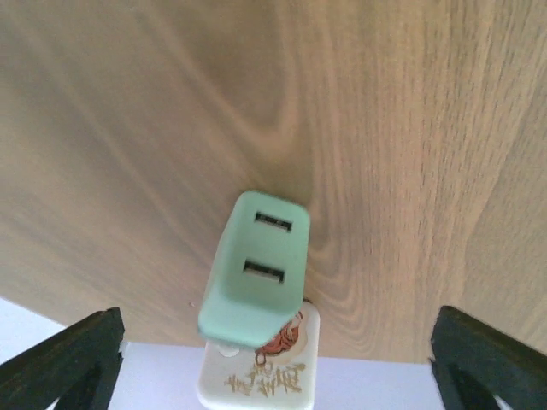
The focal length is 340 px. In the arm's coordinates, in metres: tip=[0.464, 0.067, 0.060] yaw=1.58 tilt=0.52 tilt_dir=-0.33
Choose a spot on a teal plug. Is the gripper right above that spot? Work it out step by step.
Teal plug: at (255, 285)
Where the gripper would land: (276, 318)
Gap right in the image ~ -0.007 m
Gap up in the image ~ 0.009 m
Image right, in the arm's axes = (cos(yaw), sin(yaw)) = (cos(1.58), sin(1.58)) = (-0.009, 1.000)
Image up, in the arm's axes = (-sin(yaw), cos(yaw)) = (-1.000, -0.009)
Move = gap right * image right + gap up * image up = -0.007 * (-0.009, 1.000) + 0.009 * (-1.000, -0.009) = (-0.009, -0.007) m
New position = tip + move = (0.464, 0.067) + (-0.009, -0.007) = (0.455, 0.060) m
Length of the move = sqrt((-0.009)**2 + (-0.007)**2) = 0.011 m
Lined up (within 0.02 m)? 0.011 < 0.02, so yes
